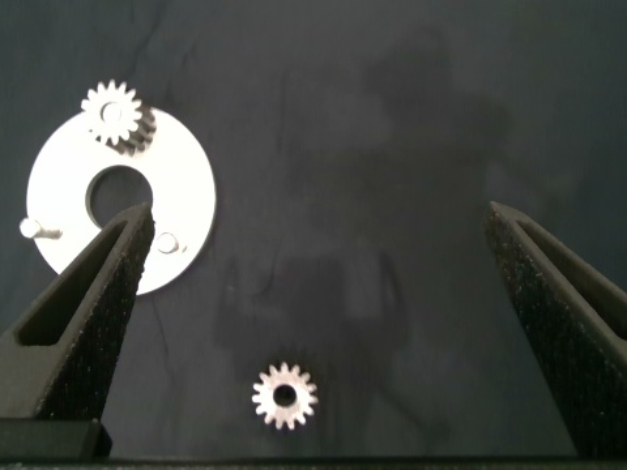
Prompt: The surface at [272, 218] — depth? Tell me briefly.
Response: 0.300 metres from the camera.

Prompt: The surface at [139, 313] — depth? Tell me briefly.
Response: 0.295 metres from the camera.

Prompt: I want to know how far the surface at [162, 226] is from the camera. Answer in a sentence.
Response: The camera is 0.293 metres from the surface at [162, 226].

